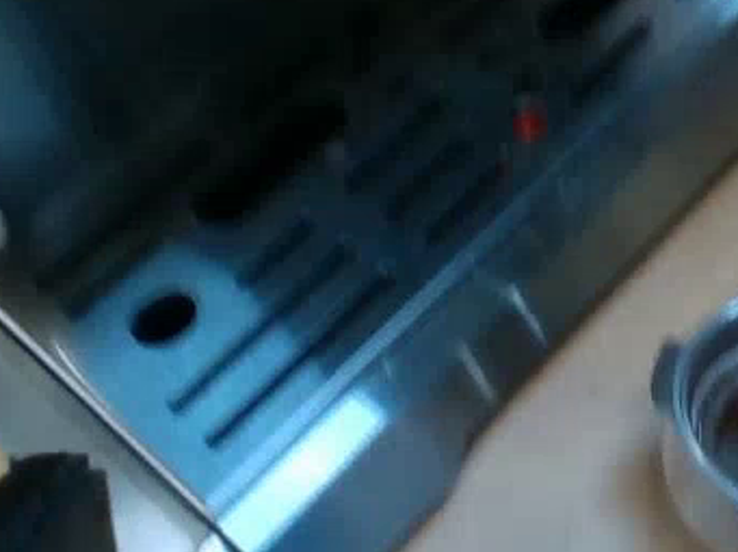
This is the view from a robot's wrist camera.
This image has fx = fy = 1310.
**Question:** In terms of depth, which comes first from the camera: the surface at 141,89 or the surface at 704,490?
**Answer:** It's the surface at 704,490.

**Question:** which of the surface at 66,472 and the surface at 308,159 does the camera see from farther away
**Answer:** It's the surface at 308,159.

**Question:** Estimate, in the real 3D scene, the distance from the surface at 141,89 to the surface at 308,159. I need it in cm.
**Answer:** It comes to 5.6 cm.

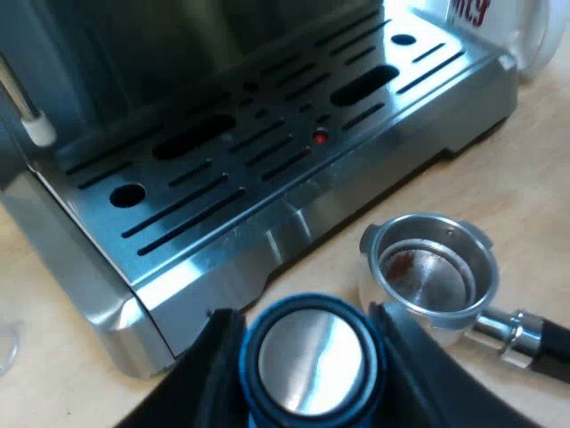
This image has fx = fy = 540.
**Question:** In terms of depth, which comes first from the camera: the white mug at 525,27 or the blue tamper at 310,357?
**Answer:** It's the blue tamper.

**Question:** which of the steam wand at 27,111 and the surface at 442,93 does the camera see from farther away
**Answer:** It's the surface at 442,93.

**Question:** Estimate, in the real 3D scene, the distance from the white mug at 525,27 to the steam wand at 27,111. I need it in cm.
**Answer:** It comes to 36.0 cm.

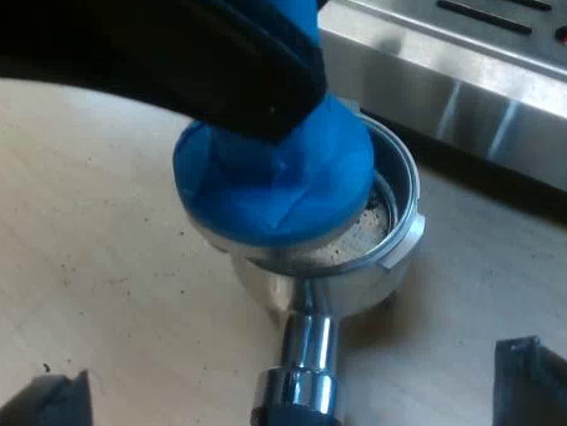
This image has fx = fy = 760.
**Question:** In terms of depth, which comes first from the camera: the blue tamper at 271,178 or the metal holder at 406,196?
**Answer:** It's the blue tamper.

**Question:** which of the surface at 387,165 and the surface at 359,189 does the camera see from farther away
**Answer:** It's the surface at 387,165.

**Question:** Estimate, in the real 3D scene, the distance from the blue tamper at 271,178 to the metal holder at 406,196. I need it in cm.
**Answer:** It comes to 5.8 cm.

